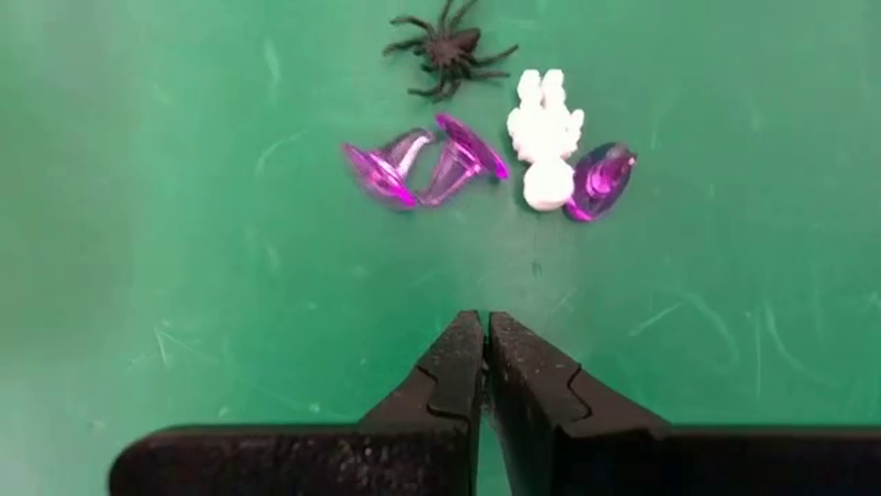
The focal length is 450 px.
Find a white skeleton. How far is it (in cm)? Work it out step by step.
Position in the image: (543, 123)
Endpoints: (532, 206), (553, 69)
Span in the image = sqrt((553 - 532)**2 + (206 - 69)**2) = 139 px
Real span ~ 3.7 cm
Distance = focal length * real span / span in the image = 450 * 3.7 / 139 = 12.0 cm
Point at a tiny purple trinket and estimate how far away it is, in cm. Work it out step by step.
Position in the image: (603, 167)
Endpoints: (577, 164), (617, 196)
Span in the image = sqrt((617 - 577)**2 + (196 - 164)**2) = 51 px
Real span ~ 1.4 cm
Distance = focal length * real span / span in the image = 450 * 1.4 / 51 = 12.4 cm
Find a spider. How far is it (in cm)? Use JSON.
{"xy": [448, 46], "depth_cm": 12.1}
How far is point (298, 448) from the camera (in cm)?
3.5
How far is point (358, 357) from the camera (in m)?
0.12
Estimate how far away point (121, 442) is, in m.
0.11
